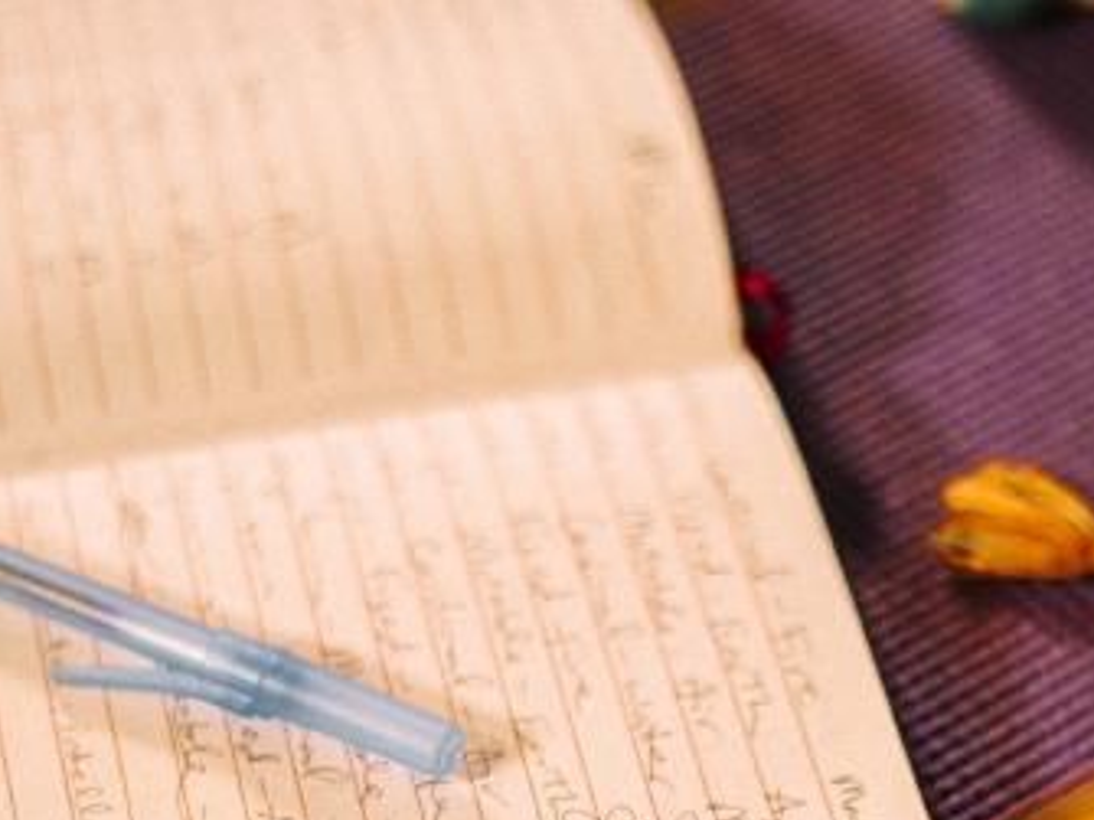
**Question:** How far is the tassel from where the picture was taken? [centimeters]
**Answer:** 46.5 cm

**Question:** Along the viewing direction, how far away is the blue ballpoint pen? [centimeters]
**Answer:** 45.2 cm

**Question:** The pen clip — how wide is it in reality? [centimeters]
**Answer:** 0.3 cm

